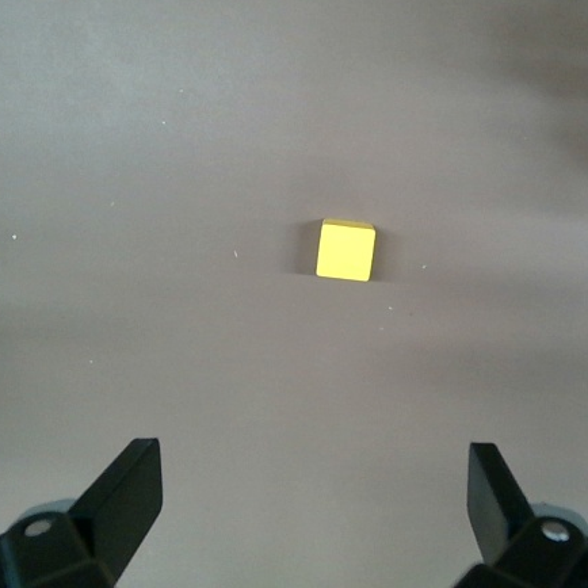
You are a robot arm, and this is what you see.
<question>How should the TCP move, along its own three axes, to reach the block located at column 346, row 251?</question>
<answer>Right: 0.6 centimetres / up: 3.5 centimetres / forward: 32.9 centimetres</answer>
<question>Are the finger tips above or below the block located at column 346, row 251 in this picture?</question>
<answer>Below</answer>
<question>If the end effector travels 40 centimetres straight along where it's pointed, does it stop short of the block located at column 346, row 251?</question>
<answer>No</answer>
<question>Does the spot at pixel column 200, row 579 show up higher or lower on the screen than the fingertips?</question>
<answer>Lower</answer>
